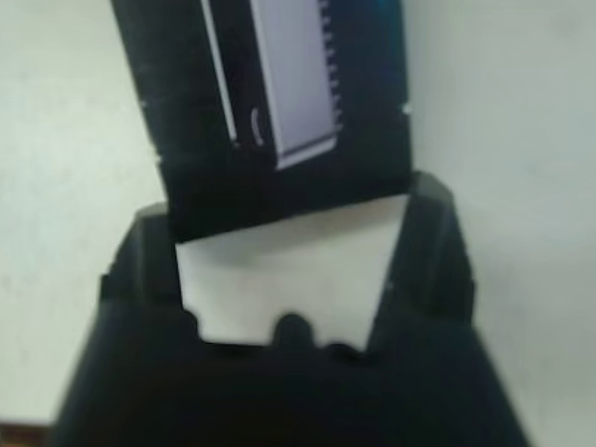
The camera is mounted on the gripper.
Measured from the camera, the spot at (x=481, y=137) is 124 millimetres away.
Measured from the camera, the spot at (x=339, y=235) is 125 millimetres away.
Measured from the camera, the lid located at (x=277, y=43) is 92 millimetres away.
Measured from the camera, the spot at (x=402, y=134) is 103 millimetres away.
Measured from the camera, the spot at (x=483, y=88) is 124 millimetres away.
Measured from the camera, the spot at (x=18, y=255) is 124 millimetres away.
